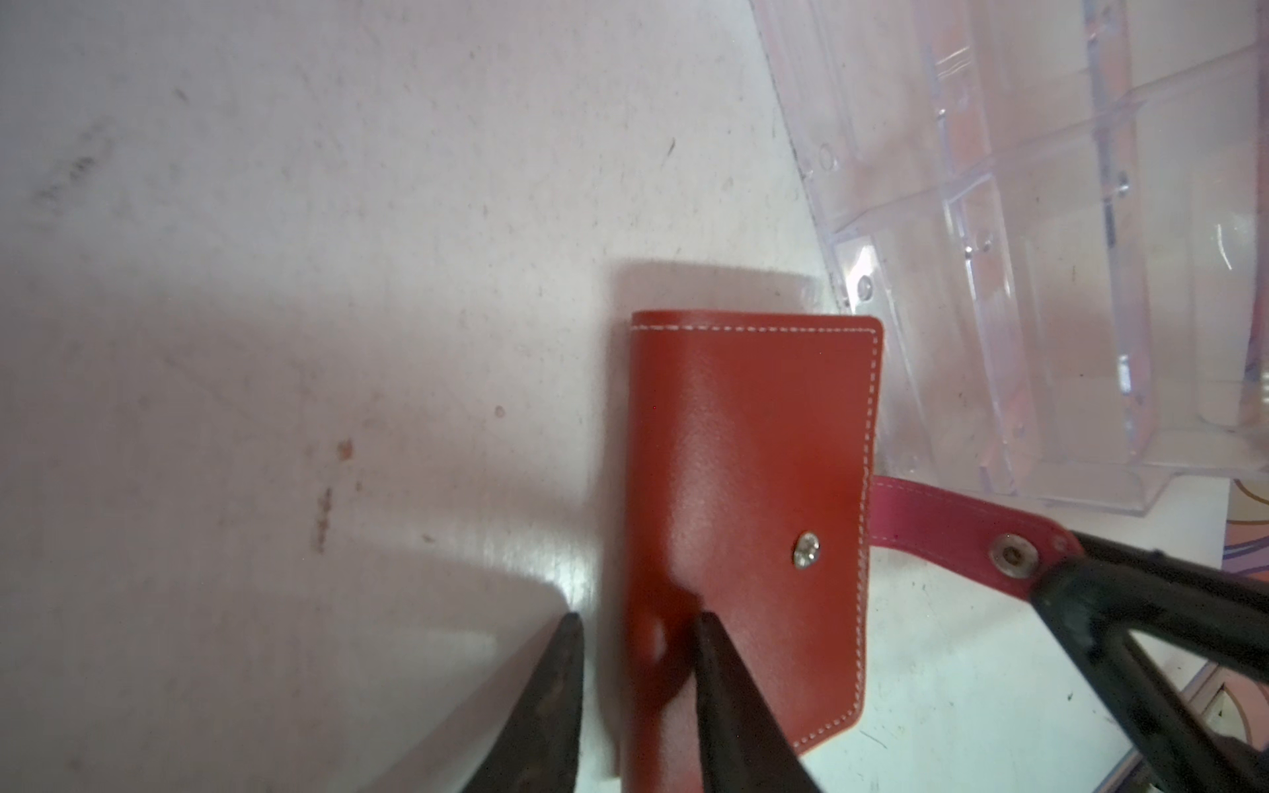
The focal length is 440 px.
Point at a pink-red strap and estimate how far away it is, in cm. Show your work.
Position in the image: (947, 514)
Opposite edges: (958, 574), (982, 500)
Apparent span = sqrt((982 - 958)^2 + (574 - 500)^2) = 78 px
Actual span: about 2.0 cm
Depth = focal length * actual span / apparent span = 440 * 2.0 / 78 = 11.3 cm
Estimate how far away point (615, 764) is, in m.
0.105
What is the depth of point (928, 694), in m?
0.174
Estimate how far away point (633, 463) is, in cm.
9.0
